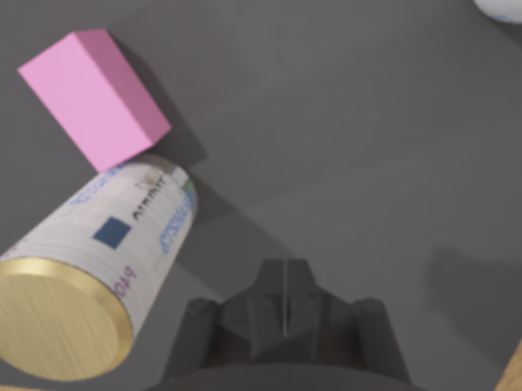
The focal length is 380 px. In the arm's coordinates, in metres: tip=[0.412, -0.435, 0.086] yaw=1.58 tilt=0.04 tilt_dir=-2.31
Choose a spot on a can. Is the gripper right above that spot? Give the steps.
Can: pixel (87, 272)
Going straight down, the gripper lands at: (291, 135)
Error right in the picture ≈ -0.077 m
Error up in the picture ≈ -0.018 m
Picture right, in the arm's axes = (cos(yaw), sin(yaw)) = (cos(1.58), sin(1.58)) = (-0.009, 1.000)
Picture up, in the arm's axes = (-sin(yaw), cos(yaw)) = (-1.000, -0.009)
Move = error right × picture right + error up × picture up = -0.077 × (-0.009, 1.000) + (-0.018) × (-1.000, -0.009) = (0.019, -0.077) m
New position = tip + move = (0.412, -0.435) + (0.019, -0.077) = (0.431, -0.512) m
Length of the move = √(0.019² + (-0.077)²) = 0.079 m
Lined up (within 0.02 m)? 0.079 ≥ 0.02, so no
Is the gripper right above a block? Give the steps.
Block: pixel (96, 98)
Going straight down, the gripper lands at: (291, 135)
Error right in the picture ≈ -0.103 m
Error up in the picture ≈ 0.031 m
Picture right, in the arm's axes = (cos(yaw), sin(yaw)) = (cos(1.58), sin(1.58)) = (-0.009, 1.000)
Picture up, in the arm's axes = (-sin(yaw), cos(yaw)) = (-1.000, -0.009)
Move = error right × picture right + error up × picture up = -0.103 × (-0.009, 1.000) + 0.031 × (-1.000, -0.009) = (-0.030, -0.103) m
New position = tip + move = (0.412, -0.435) + (-0.030, -0.103) = (0.382, -0.538) m
Length of the move = √((-0.030)² + (-0.103)²) = 0.107 m
Lined up (within 0.02 m)? 0.107 ≥ 0.02, so no
